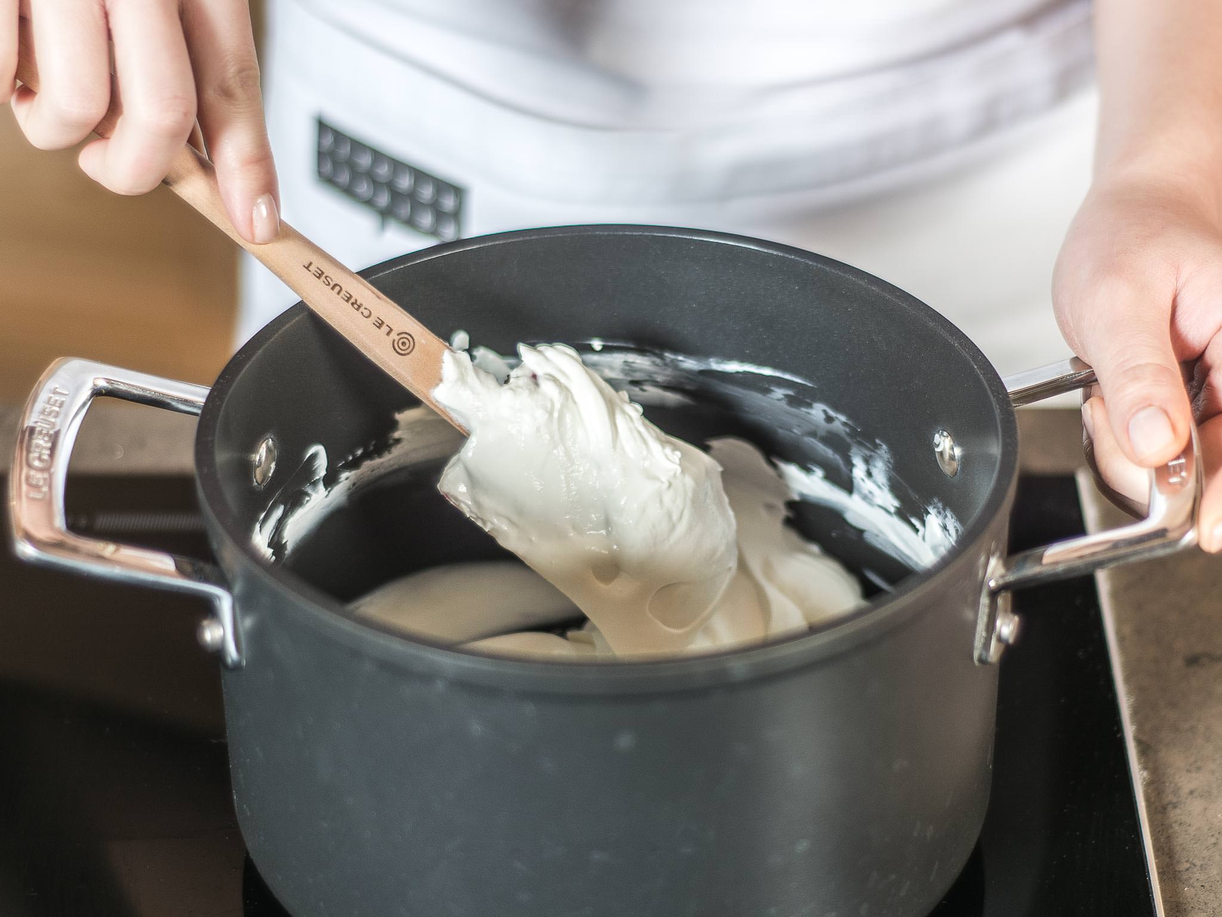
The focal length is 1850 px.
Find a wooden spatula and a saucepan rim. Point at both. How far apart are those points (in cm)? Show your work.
Wooden spatula: at (303, 269), depth ≈ 60.6 cm
Saucepan rim: at (616, 670), depth ≈ 46.9 cm
Gap across the image ≈ 15.4 cm
Depth gap = 60.6 - 46.9 = 13.7 cm
Total distance = sqrt(gap across the image^2 + depth gap^2) = sqrt(15.4^2 + 13.7^2) = 20.6 cm
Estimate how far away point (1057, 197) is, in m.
0.869
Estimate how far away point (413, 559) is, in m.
0.719
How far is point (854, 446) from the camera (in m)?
0.672
